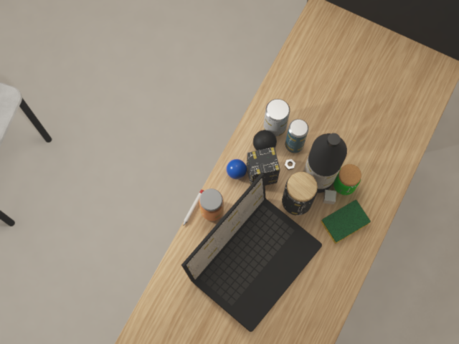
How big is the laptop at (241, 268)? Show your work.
True size: about 30.1 cm
Edges: (214, 300), (287, 216)
Size in the image = sqrt((287 - 214)^2 + (300 - 216)^2) = 111 px
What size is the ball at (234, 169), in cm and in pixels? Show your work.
True size: about 5.3 cm
Edges: (226, 169), (246, 169)
Size in the image = 246 - 226 = 20 px
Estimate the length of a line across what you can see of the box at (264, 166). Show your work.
True size: about 8.4 cm
Edges: (247, 170), (278, 164)
Size in the image = sqrt((278 - 247)^2 + (170 - 164)^2) = 32 px
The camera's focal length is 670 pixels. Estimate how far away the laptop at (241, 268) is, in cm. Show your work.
Distance from the camera = focal length * true size / size in the image = 670 * 30.1 / 111 = 181.7 cm
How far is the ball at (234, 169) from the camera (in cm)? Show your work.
Distance from the camera = focal length * true size / size in the image = 670 * 5.3 / 20 = 177.6 cm
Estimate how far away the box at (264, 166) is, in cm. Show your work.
Distance from the camera = focal length * true size / size in the image = 670 * 8.4 / 32 = 175.9 cm
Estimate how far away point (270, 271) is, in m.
1.79
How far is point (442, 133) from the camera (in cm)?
284.1
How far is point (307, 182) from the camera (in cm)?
171.9
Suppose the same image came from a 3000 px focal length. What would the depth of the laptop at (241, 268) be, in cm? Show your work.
Distance from the camera = focal length * true size / size in the image = 3000 * 30.1 / 111 = 813.5 cm
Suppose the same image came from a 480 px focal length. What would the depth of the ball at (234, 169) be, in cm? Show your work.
Distance from the camera = focal length * true size / size in the image = 480 * 5.3 / 20 = 127.2 cm
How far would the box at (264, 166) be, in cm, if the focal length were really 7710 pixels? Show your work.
Distance from the camera = focal length * true size / size in the image = 7710 * 8.4 / 32 = 2023.9 cm
